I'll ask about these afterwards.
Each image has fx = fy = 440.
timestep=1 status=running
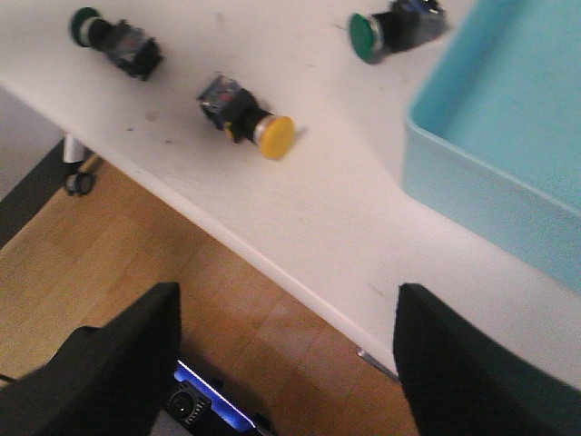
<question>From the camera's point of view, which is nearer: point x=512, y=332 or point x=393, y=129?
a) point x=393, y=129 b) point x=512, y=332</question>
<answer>b) point x=512, y=332</answer>
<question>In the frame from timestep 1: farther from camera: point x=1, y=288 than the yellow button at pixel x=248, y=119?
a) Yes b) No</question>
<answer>a) Yes</answer>
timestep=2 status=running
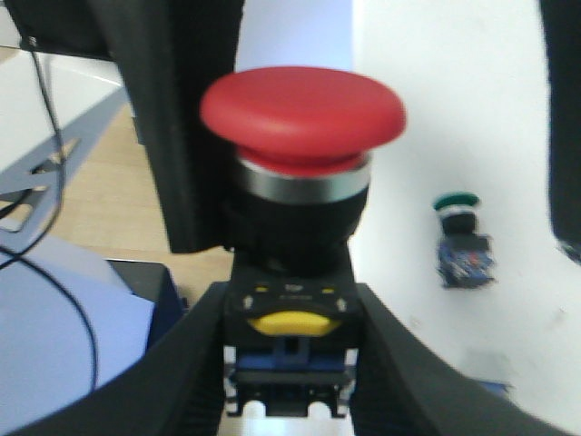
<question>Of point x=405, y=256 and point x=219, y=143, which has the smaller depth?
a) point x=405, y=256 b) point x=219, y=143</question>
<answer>b) point x=219, y=143</answer>
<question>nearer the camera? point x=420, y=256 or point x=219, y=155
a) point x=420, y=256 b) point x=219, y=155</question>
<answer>b) point x=219, y=155</answer>
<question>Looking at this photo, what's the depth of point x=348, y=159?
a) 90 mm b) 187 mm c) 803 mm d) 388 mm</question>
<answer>a) 90 mm</answer>
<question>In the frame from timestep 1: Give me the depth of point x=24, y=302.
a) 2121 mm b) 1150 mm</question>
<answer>b) 1150 mm</answer>
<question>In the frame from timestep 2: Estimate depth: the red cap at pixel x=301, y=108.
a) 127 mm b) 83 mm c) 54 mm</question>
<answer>b) 83 mm</answer>
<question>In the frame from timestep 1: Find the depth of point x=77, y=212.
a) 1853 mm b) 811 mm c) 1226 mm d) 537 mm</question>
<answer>c) 1226 mm</answer>
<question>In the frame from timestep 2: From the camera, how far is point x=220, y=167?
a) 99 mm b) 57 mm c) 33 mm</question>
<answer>a) 99 mm</answer>
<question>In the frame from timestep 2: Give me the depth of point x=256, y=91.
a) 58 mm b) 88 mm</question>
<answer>b) 88 mm</answer>
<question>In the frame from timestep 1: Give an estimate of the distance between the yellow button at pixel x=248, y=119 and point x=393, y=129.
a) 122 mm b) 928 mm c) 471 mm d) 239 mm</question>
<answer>a) 122 mm</answer>
